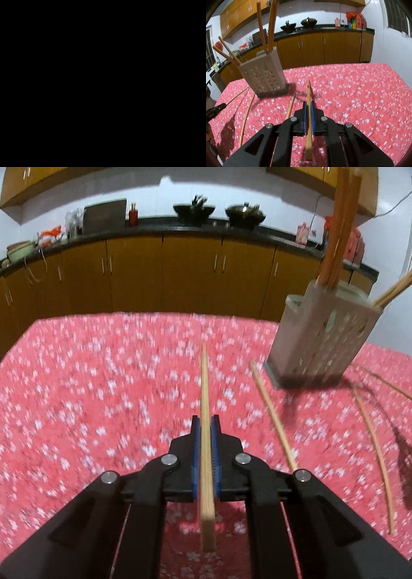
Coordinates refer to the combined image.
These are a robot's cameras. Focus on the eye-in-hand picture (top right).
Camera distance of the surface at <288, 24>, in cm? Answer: About 107.2 cm from the camera.
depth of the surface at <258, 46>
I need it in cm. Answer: The surface at <258, 46> sits about 110.8 cm away.
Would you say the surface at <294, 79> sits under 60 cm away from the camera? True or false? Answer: True
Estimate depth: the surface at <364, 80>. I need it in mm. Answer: 252 mm, roughly.
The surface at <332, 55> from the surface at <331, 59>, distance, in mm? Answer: About 82 mm.
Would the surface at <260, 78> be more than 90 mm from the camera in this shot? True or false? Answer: True
